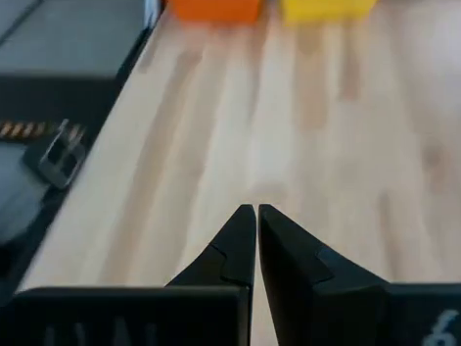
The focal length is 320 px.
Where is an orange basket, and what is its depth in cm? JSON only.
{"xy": [198, 7], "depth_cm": 48.7}
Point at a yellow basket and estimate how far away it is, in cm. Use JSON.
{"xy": [306, 7], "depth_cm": 47.7}
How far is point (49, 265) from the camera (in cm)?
28.8
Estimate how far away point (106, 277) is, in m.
0.278
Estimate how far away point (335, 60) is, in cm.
43.5
